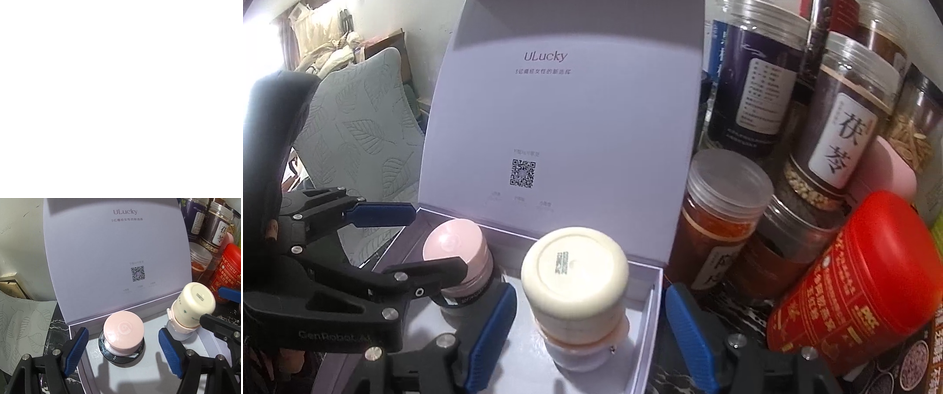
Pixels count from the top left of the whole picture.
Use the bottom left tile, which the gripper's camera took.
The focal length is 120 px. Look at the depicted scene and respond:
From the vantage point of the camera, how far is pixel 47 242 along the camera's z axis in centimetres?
11.1

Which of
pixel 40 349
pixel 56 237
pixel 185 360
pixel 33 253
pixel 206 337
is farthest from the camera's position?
pixel 40 349

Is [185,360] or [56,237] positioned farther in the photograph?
[56,237]

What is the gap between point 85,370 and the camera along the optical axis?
0.428 feet

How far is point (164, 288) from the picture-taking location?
0.559 ft

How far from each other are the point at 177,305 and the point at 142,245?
94 mm

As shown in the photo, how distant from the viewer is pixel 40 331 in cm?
45.4

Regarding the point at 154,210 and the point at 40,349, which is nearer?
the point at 154,210

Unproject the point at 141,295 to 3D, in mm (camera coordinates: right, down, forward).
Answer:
(30, -1, 162)

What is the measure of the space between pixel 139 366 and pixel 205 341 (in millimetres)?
138

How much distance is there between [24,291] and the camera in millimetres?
551

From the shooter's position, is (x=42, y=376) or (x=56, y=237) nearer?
(x=56, y=237)

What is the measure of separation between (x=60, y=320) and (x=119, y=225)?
20.1cm

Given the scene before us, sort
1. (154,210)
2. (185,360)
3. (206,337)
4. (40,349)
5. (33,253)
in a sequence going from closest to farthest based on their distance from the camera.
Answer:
(185,360) < (154,210) < (206,337) < (33,253) < (40,349)

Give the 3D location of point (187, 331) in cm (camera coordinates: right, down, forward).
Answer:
(10.0, 5.4, 14.7)

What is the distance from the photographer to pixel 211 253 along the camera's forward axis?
189 millimetres

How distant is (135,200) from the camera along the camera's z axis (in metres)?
0.125

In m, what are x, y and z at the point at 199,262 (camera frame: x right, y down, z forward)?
(0.143, -0.062, 0.168)

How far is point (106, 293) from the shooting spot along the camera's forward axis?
147 mm

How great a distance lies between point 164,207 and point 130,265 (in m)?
0.121

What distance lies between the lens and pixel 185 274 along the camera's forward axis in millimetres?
176

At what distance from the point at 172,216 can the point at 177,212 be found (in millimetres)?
20

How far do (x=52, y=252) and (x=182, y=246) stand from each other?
0.633 feet
